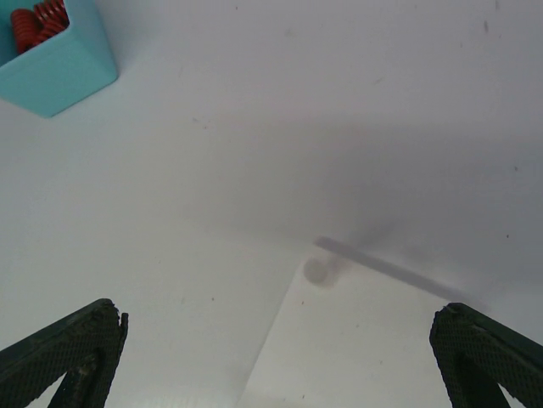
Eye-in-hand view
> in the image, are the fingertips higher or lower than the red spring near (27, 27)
lower
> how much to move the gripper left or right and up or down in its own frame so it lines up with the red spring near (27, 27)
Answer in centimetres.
25.8 centimetres to the left; 8.6 centimetres up
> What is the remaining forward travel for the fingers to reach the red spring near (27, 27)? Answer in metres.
about 0.320 metres
